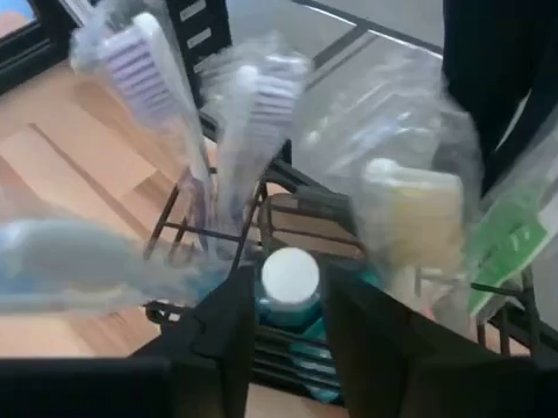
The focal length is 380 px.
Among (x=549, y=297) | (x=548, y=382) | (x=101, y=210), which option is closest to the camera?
(x=548, y=382)

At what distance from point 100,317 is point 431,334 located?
0.786 feet

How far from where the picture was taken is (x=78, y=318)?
24.8cm

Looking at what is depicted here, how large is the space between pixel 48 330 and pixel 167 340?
23.7cm

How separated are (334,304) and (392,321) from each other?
0.028 metres

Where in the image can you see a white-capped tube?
(290, 282)

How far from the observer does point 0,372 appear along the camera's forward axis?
3.3cm

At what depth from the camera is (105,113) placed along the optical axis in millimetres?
372

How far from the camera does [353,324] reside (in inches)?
3.39

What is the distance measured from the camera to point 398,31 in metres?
1.851

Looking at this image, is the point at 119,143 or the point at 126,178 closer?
the point at 126,178

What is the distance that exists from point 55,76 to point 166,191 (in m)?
0.237

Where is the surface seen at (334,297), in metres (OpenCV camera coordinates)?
(0.014, 0.023, 0.098)

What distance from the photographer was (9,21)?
1.582 ft

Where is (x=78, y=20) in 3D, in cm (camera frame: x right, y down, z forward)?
(-21.0, -19.8, 38.0)

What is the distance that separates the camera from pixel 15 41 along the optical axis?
42.3cm

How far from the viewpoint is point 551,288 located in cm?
113.7

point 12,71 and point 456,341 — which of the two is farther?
point 12,71
